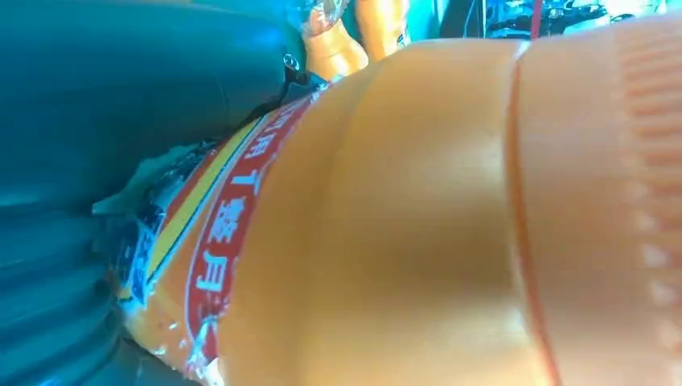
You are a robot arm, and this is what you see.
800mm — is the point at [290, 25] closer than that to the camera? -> yes
